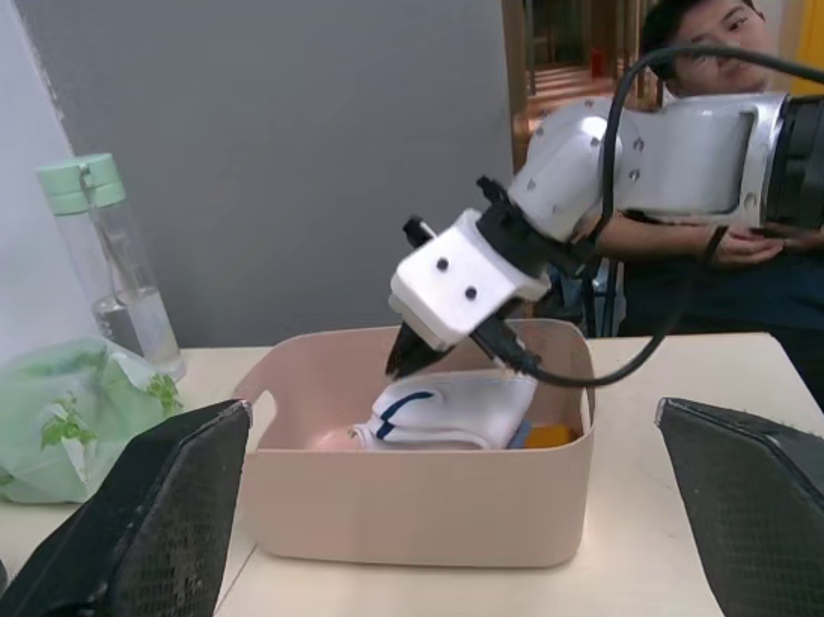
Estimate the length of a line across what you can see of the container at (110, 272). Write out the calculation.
Physical size ≈ 7.0 cm
Opposite edges: (81, 284), (146, 258)
Size in pixels = sqrt((146 - 81)^2 + (284 - 258)^2) = 70 px
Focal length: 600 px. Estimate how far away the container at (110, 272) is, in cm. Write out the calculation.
Depth = focal length * physical size / size in pixels = 600 * 7.0 / 70 = 60.0 cm
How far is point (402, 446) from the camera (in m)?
0.408
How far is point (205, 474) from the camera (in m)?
0.079
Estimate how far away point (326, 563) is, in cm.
39.0
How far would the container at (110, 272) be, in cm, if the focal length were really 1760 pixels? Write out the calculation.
Depth = focal length * physical size / size in pixels = 1760 * 7.0 / 70 = 176.0 cm
